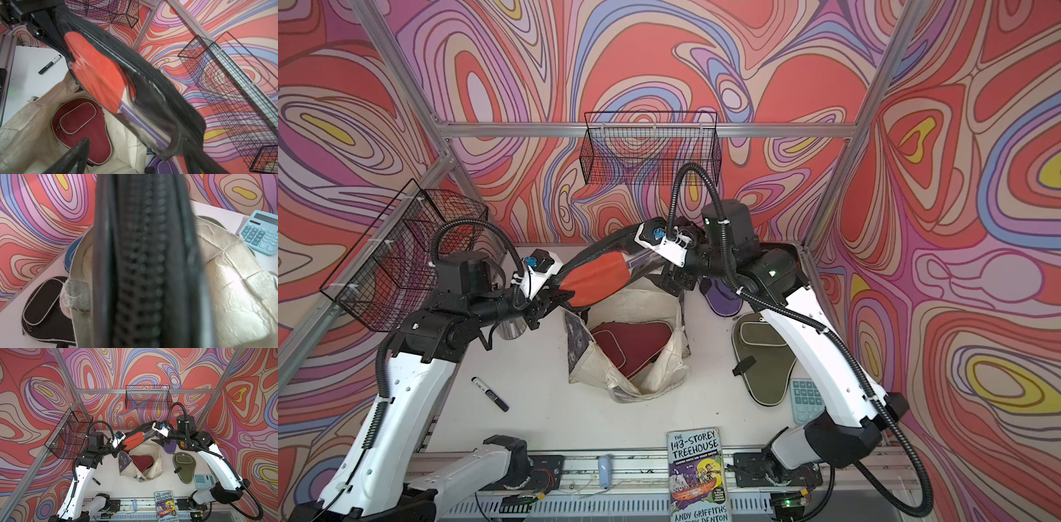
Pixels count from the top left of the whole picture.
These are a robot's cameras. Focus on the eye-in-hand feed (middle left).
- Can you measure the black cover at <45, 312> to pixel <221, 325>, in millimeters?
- 448 millimeters
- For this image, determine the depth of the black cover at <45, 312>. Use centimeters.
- 40.8 centimeters
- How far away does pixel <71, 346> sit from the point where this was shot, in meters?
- 0.393 meters
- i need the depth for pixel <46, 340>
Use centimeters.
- 38.0 centimeters
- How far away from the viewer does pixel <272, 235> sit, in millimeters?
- 601 millimeters
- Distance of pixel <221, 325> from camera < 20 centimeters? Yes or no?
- no
